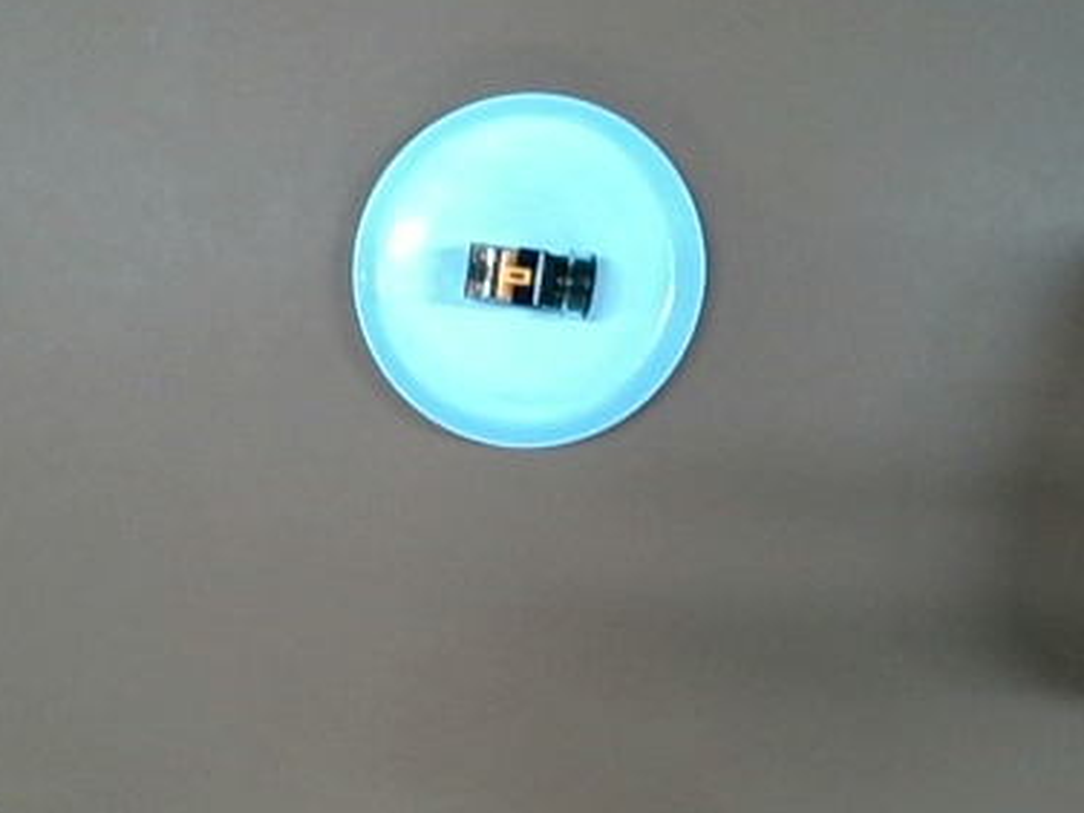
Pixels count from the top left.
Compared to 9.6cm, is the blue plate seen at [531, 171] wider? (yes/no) yes
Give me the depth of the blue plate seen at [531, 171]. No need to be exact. approx. 60cm
